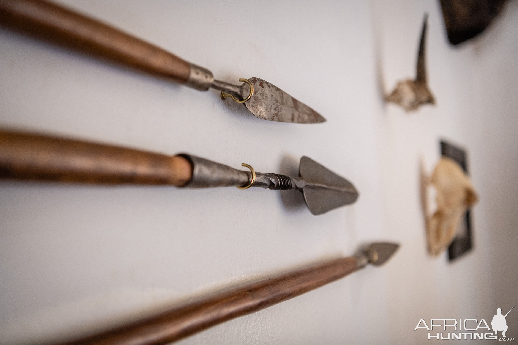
Which object has the greater depth, the mounted animal skull @ x=448, y=203 or the black wooden backing board? -> black wooden backing board
Can you estimate how long the black wooden backing board is? Answer in centimeters. -> 32.0
How much distance separates the camera from the metal ferrule @ x=214, y=174? Answer in centimeters. -> 33.3
